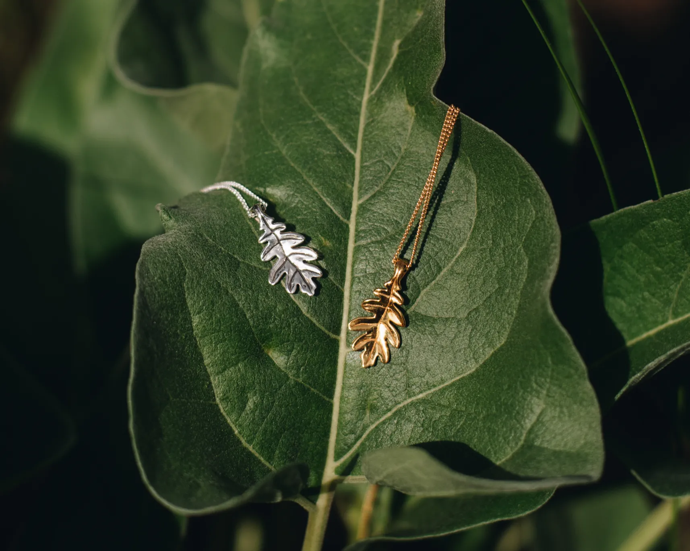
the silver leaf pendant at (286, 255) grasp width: 0.010 m
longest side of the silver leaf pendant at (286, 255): 0.023 m
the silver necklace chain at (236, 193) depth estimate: 0.204 m
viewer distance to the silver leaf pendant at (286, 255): 0.191 m
